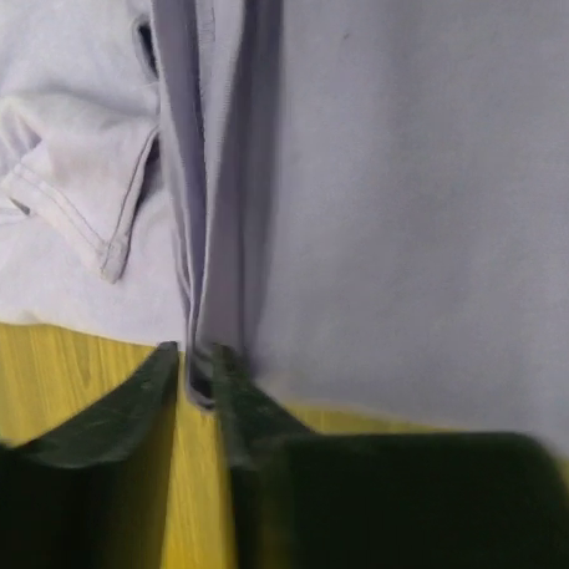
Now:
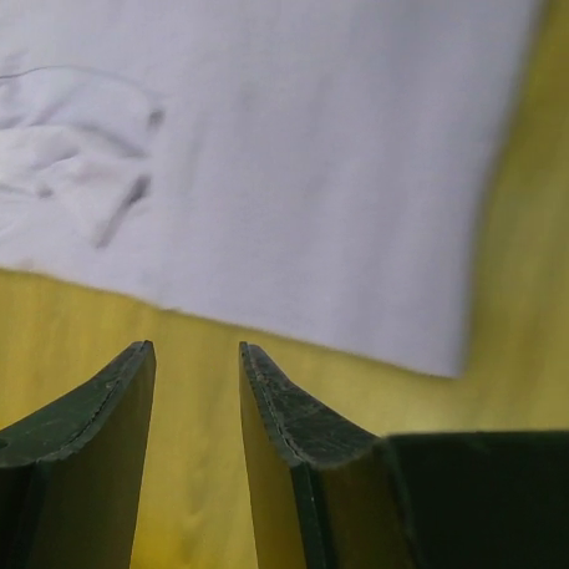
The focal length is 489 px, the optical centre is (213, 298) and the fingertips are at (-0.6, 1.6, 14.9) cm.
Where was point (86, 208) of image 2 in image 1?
[78, 224]
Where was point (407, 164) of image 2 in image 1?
out of view
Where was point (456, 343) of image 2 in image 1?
out of view
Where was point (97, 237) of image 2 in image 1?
[107, 266]
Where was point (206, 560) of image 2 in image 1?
out of view
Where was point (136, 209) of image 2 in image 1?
[150, 213]
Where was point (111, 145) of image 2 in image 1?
[82, 108]
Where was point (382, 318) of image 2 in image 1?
out of view
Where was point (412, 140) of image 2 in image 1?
out of view
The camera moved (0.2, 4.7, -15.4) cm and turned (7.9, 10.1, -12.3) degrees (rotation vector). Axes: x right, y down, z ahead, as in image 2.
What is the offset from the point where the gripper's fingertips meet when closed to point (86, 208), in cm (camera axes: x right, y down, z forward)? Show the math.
Same point in image 1: (78, 224)
Lens distortion: small
Without the rotation = (78, 224) rotated by (-7.9, -10.1, 12.3) degrees = (-4, 251)
Shift in x = -4 - 86 = -90 px
Pixels from centre = -4 - 213 = -217 px
Depth = (focal length · move right - pixels from centre · move ahead) / shift = (489 · 0.2 - (-217) · (-15.4)) / (-90) = (97.8 - 3341.8) / (-90) = -3244 / (-90) = 36.0 cm
Right of the camera = (x - centre x) · depth / focal length = (86 - 213) · 36.0 / 489 = -9.3 cm
Down from the camera = (y - centre y) · depth / focal length = (208 - 298) · 36.0 / 489 = -6.6 cm
Offset = (right, down, depth) - fingertips = (-9.3, -6.6, 36.0) - (-0.6, 1.6, 14.9) = (-8.7, -8.2, 21.1) cm
Between the fingers? no
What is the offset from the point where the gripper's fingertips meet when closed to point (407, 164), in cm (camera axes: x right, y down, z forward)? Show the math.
Same point in image 1: out of view, so can't triangulate
Estimated depth ≈ 25.9 cm
Right of the camera = (x - centre x) · depth / focal length = (407 - 213) · 25.9 / 489 = 10.3 cm
Down from the camera = (y - centre y) · depth / focal length = (164 - 298) · 25.9 / 489 = -7.1 cm
Offset = (right, down, depth) - fingertips = (10.3, -7.1, 25.9) - (-0.6, 1.6, 14.9) = (10.9, -8.7, 11.0) cm
Between the fingers? no
